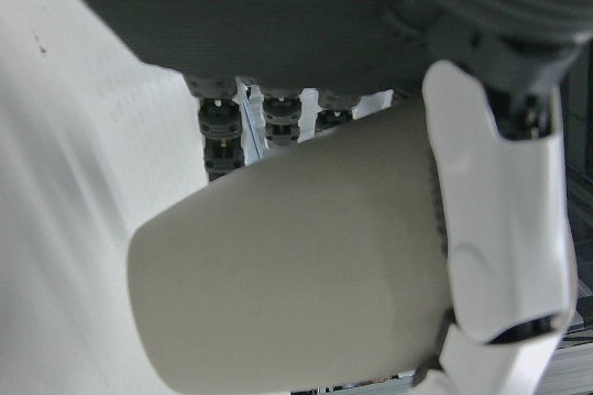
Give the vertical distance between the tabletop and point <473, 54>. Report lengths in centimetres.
approximately 14.4 cm
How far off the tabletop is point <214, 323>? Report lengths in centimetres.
approximately 9.0 cm
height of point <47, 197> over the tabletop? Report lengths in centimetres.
approximately 0.0 cm
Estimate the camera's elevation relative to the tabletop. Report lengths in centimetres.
approximately 12.1 cm
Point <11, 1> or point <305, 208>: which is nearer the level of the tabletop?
point <11, 1>
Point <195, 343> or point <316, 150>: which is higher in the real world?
point <316, 150>
